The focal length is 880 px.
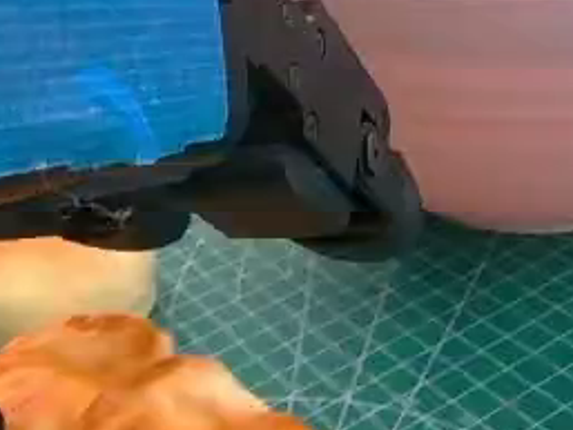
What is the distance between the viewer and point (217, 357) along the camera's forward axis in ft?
0.816

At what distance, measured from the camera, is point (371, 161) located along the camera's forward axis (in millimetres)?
125

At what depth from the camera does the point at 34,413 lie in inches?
6.77

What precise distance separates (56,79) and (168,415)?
112 mm

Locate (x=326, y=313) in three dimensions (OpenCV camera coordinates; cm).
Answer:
(1.2, 3.0, 26.1)

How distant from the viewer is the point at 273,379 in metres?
0.237

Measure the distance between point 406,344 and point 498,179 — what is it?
0.168 ft

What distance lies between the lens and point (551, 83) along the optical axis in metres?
0.210

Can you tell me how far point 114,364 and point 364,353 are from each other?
8.3 cm

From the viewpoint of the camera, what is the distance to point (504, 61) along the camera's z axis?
0.207 meters

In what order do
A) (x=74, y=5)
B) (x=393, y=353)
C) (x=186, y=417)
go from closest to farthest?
1. (x=74, y=5)
2. (x=186, y=417)
3. (x=393, y=353)

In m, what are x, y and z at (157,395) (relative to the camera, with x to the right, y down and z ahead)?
(-0.026, 0.036, 0.171)

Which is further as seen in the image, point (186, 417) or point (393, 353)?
point (393, 353)

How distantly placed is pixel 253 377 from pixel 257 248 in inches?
2.64

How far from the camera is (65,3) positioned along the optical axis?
6.8 cm

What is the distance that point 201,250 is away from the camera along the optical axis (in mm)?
301

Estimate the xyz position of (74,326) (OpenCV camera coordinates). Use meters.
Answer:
(-0.049, 0.026, 0.198)

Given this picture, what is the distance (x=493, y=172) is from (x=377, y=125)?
0.115m

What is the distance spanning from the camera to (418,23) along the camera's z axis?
0.207 meters

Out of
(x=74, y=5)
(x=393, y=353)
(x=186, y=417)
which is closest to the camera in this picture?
(x=74, y=5)

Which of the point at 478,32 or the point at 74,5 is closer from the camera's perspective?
the point at 74,5
